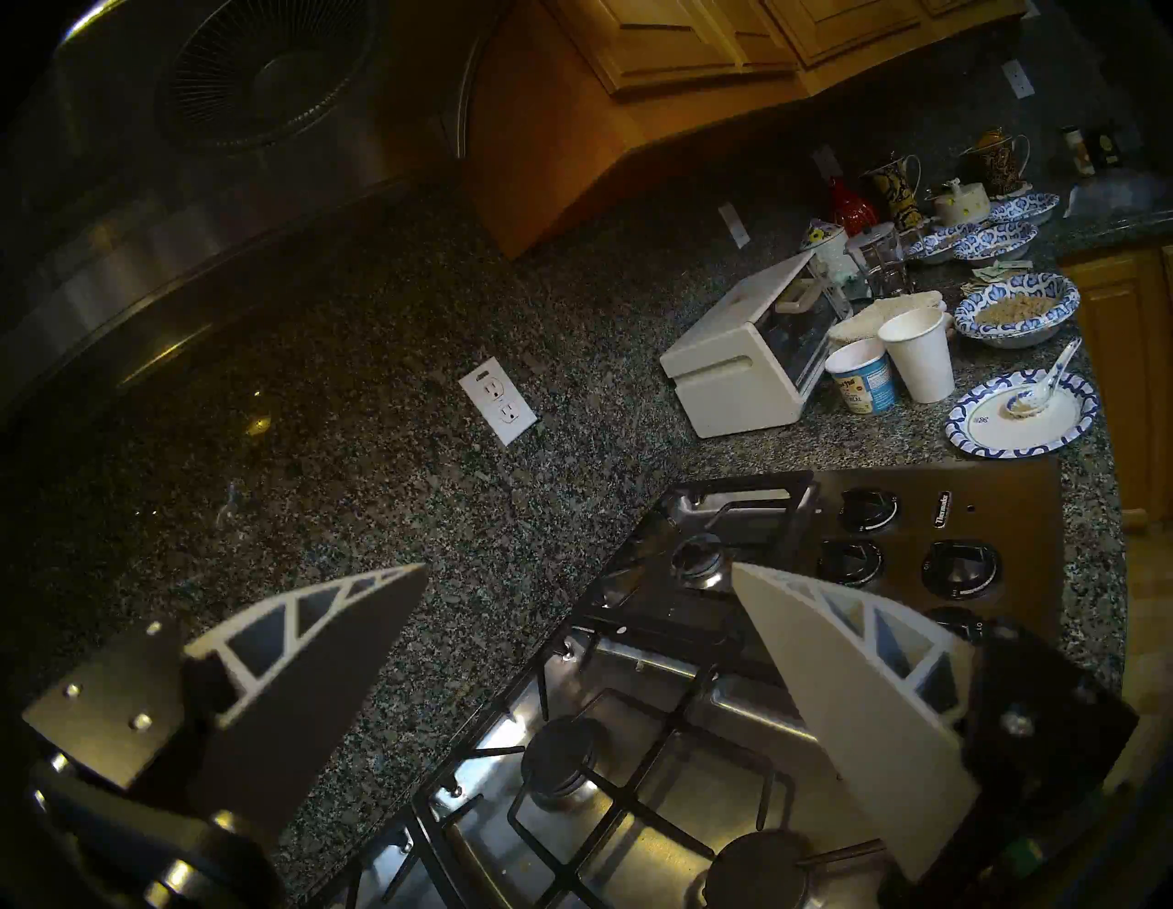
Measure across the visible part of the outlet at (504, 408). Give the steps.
Real size ≈ 11.0 cm
Endpoints: (476, 369), (521, 432)
Size in the image = √((521 − 476)² + (432 − 369)²) = 77 px
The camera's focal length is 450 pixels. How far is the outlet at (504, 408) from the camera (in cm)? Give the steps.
Depth = focal length × real size / size in the image = 450 × 11.0 / 77 = 64.3 cm
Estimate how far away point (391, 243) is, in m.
0.56
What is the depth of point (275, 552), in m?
0.46
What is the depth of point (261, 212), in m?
0.42
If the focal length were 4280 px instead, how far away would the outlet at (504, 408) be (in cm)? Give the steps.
Depth = focal length × real size / size in the image = 4280 × 11.0 / 77 = 611.4 cm
